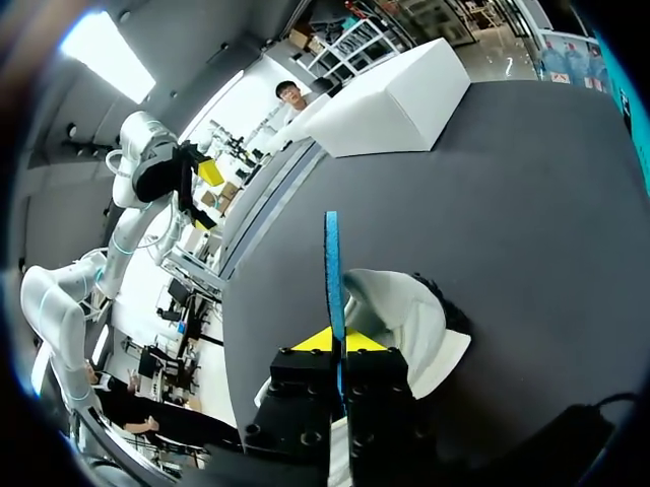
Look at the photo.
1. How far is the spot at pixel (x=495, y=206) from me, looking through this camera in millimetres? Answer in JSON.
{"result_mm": 197}
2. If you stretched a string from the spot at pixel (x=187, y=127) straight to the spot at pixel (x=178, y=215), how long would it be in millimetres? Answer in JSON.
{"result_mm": 3402}
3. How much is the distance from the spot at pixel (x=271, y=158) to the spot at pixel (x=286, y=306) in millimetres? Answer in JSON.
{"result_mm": 2024}
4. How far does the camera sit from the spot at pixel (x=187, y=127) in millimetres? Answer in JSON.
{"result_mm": 2965}
